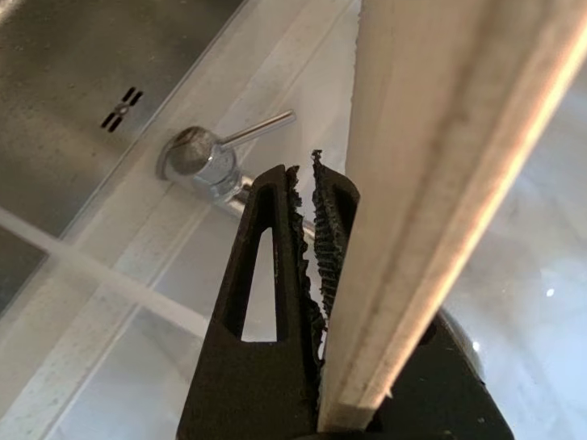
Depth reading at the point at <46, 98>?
Around 55.4 centimetres
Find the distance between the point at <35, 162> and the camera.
Around 53.3 centimetres
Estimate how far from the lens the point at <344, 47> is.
Around 65.8 centimetres
